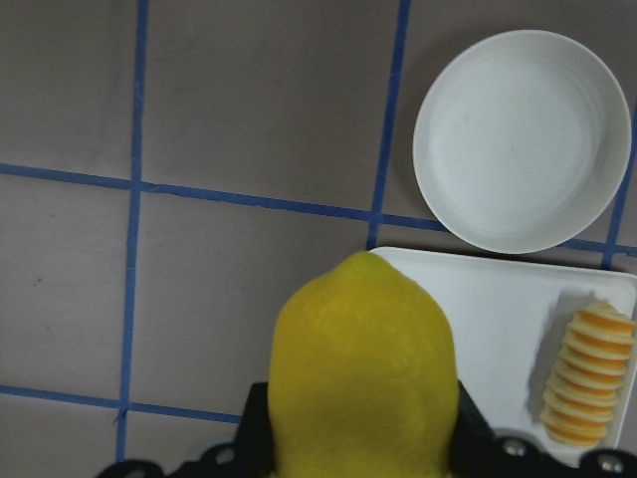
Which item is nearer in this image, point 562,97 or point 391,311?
point 391,311

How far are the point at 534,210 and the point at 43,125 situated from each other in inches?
18.92

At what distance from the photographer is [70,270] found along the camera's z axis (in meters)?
0.470

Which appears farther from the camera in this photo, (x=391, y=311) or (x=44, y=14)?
(x=44, y=14)

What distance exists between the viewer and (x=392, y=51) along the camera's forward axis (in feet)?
1.391

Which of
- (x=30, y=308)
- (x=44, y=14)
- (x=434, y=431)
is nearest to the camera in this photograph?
(x=434, y=431)

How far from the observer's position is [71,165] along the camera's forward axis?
44.8 centimetres

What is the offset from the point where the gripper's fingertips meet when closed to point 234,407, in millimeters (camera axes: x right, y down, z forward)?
(-104, 123, 338)

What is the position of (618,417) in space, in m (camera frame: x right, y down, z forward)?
(0.315, 0.187, 0.485)

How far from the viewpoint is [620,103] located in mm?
411

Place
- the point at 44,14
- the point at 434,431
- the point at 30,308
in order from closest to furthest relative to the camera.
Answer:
1. the point at 434,431
2. the point at 44,14
3. the point at 30,308

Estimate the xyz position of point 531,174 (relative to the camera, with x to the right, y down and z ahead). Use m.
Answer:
(0.203, -0.063, 0.443)

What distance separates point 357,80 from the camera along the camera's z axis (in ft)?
1.409

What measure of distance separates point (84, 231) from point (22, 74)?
6.16 inches

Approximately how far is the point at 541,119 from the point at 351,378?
399mm

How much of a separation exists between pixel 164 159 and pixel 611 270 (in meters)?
0.457

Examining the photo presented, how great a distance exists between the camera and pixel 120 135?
442 millimetres

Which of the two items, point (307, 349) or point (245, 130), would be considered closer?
point (307, 349)

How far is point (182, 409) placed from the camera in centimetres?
50.0

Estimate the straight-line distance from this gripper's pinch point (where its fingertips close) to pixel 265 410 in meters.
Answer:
0.038

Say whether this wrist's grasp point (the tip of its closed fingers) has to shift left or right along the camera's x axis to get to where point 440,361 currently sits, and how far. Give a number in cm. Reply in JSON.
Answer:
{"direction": "right", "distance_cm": 2.0}

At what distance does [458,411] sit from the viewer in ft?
0.435

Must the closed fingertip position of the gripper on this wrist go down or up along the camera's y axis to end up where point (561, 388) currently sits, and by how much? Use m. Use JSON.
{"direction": "down", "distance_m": 0.088}

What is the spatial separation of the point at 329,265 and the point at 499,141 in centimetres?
20.0

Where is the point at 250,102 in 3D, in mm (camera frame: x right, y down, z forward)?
(-65, -130, 434)

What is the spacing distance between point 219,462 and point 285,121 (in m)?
0.369

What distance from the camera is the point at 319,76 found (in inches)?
16.89
